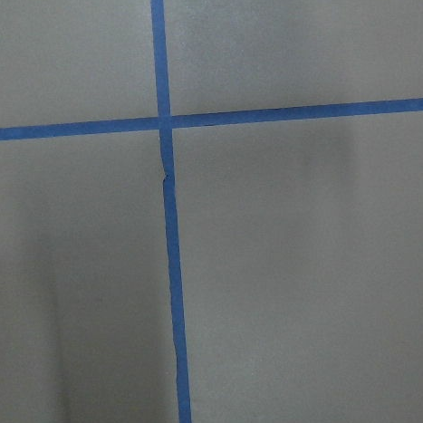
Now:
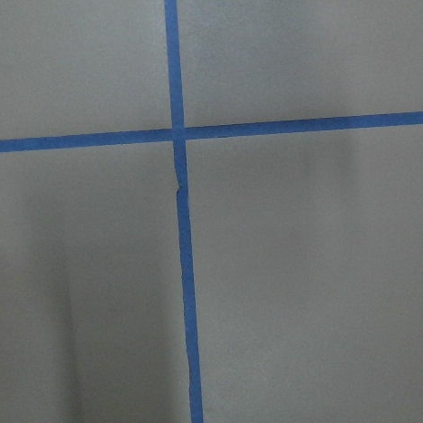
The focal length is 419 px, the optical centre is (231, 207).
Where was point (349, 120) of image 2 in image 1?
[336, 108]
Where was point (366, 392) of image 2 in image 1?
[355, 382]
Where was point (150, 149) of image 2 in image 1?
[136, 137]
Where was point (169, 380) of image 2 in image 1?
[157, 371]
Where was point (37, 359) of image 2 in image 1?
[23, 350]
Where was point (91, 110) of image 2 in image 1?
[77, 98]
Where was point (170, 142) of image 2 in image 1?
[156, 131]
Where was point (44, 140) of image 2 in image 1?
[29, 129]
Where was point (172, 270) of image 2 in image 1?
[159, 260]
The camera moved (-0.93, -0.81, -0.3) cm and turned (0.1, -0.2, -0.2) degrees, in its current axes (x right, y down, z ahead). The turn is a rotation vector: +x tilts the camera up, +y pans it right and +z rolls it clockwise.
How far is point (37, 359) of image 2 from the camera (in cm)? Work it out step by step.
In image 1: (23, 350)
Lens distortion: small
With the camera's turn undone = (23, 350) rotated by (-0.1, 0.2, 0.2) degrees = (24, 350)
Shift in x = 24 - 37 = -13 px
Pixels from centre = 24 - 231 = -207 px
Depth = (focal length · move right - pixels from centre · move ahead) / shift = (419 · (-0.93) - (-207) · (-0.3)) / (-13) = (-389.67 - 62.1) / (-13) = -451.77 / (-13) = 34.8 cm
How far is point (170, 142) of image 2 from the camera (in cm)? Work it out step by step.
In image 1: (156, 131)
Lens distortion: small
With the camera's turn undone = (156, 131) rotated by (-0.1, 0.2, 0.2) degrees = (158, 132)
Shift in x = 158 - 170 = -12 px
Pixels from centre = 158 - 231 = -73 px
Depth = (focal length · move right - pixels from centre · move ahead) / shift = (419 · (-0.93) - (-73) · (-0.3)) / (-12) = (-389.67 - 21.9) / (-12) = -411.57 / (-12) = 34.3 cm
